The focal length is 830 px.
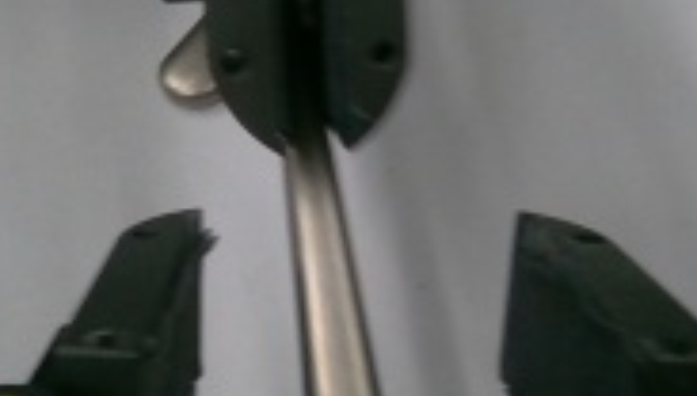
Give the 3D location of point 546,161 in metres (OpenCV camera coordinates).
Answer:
(0.045, -0.008, 0.193)

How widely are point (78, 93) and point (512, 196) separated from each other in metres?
0.103

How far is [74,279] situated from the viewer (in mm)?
172

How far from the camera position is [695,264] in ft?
0.607

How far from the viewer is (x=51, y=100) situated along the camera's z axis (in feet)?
0.626

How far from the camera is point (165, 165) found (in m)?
0.186

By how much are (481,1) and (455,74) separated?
2.4 centimetres

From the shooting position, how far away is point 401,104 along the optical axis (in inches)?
7.78

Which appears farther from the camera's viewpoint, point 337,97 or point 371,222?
point 371,222

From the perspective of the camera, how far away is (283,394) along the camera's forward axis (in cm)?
16.5

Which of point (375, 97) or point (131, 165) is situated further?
point (131, 165)

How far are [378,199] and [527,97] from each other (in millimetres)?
46

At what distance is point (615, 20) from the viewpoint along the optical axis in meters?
0.213

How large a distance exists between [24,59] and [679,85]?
15.8cm

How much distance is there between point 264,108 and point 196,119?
100 mm

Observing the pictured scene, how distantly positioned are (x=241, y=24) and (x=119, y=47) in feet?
0.378

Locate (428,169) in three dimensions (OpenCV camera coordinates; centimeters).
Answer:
(1.8, -0.6, 19.0)

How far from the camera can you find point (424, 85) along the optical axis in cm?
20.0

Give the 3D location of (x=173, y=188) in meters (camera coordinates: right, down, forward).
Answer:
(-0.040, -0.002, 0.184)

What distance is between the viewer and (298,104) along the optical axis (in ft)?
0.327
